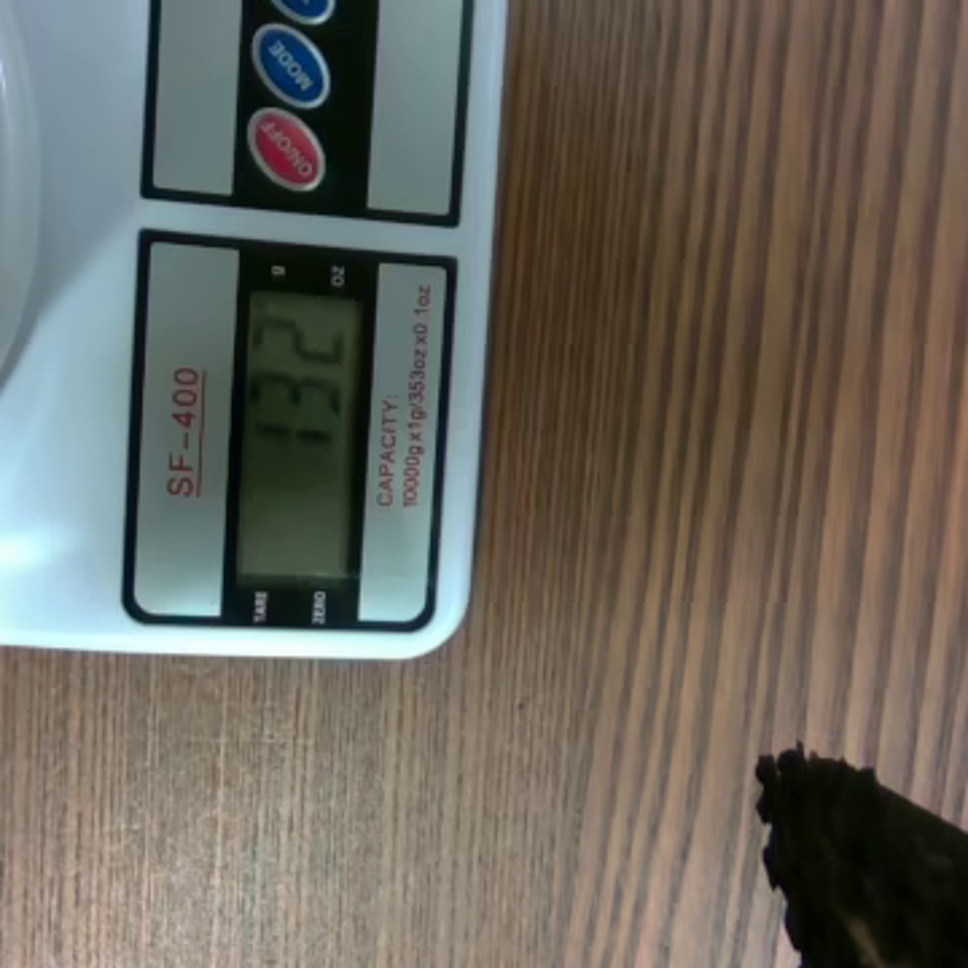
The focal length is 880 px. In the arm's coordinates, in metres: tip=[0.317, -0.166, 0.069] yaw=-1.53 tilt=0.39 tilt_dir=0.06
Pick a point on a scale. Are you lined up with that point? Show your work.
Scale: at (194, 493)
Going straight down, the gripper lands at: (384, 649)
Offset right in the image ~ -0.033 m
Offset up in the image ~ 0.028 m
Image right, in the arm's axes = (cos(yaw), sin(yaw)) = (cos(-1.53), sin(-1.53)) = (0.041, -0.999)
Image up, in the arm's axes = (-sin(yaw), cos(yaw)) = (0.999, 0.041)
Move = offset right * image right + offset up * image up = -0.033 * (0.041, -0.999) + 0.028 * (0.999, 0.041) = (0.027, 0.034) m
New position = tip + move = (0.317, -0.166) + (0.027, 0.034) = (0.344, -0.132) m
Distance to move = sqrt(0.027**2 + 0.034**2) = 0.043 m
Lined up (within 0.02 m)? 0.043 >= 0.02, so no
